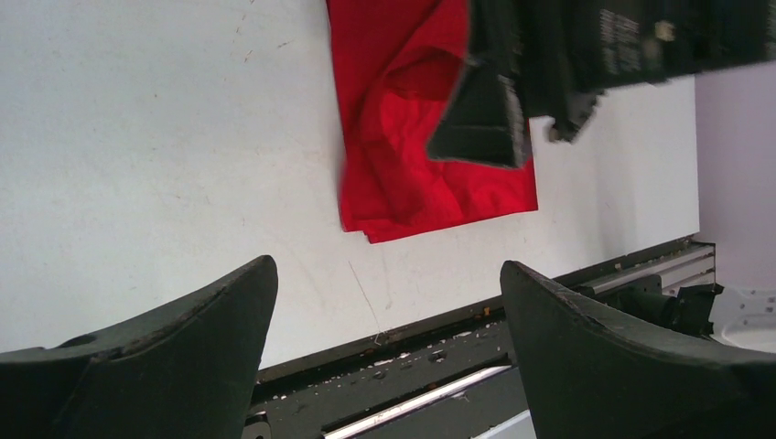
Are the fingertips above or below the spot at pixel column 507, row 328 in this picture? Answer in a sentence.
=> In the picture, the fingertips are above the spot at pixel column 507, row 328.
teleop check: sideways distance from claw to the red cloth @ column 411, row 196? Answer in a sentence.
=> Laterally, the red cloth @ column 411, row 196 lies away from the gripper tips by 0.9 inches right.
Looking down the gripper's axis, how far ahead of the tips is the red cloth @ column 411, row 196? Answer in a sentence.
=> Looking down the gripper's axis, the fingertips are behind the red cloth @ column 411, row 196 by 7.1 inches.
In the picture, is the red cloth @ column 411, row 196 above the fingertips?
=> Yes.
